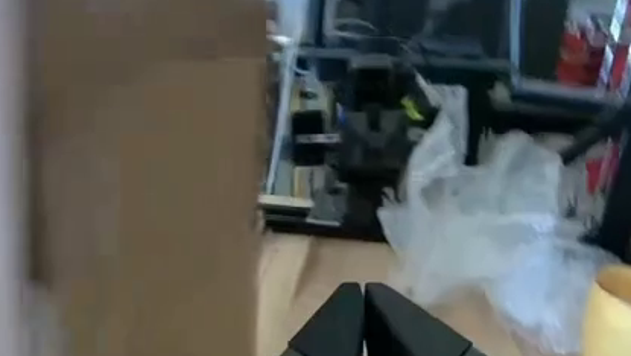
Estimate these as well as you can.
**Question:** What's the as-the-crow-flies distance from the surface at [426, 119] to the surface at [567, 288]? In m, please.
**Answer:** ~0.264 m

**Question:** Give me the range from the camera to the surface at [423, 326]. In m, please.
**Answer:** I'd say 0.080 m.

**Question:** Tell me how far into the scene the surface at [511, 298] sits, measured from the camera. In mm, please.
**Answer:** The depth is 584 mm.

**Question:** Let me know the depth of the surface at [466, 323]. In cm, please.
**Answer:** Looks like 53.1 cm.

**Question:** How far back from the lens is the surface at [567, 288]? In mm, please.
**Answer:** 576 mm, roughly.

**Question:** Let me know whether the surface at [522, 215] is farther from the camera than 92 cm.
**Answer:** no

